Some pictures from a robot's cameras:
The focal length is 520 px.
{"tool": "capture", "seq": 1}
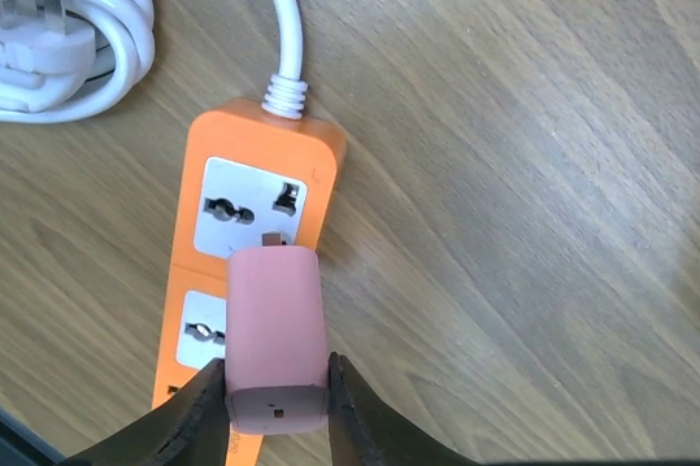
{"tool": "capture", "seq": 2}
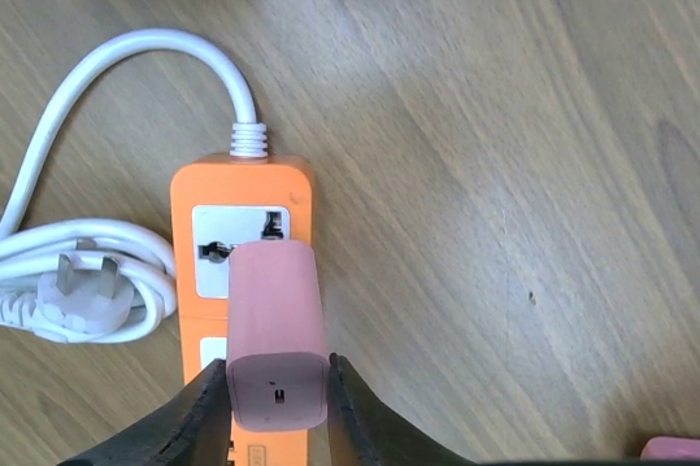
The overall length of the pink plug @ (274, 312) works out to 5.7 cm.
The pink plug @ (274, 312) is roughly 2.6 cm across.
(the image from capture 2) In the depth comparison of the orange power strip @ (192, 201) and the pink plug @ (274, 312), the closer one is the pink plug.
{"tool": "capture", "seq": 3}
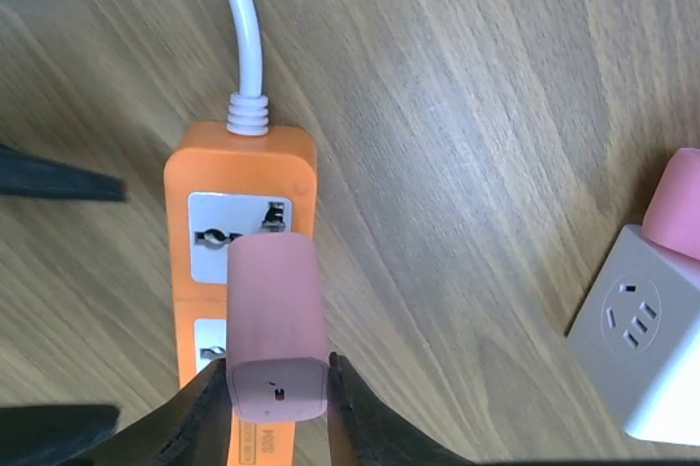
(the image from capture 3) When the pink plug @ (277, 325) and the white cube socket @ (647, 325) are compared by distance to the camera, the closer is the pink plug.
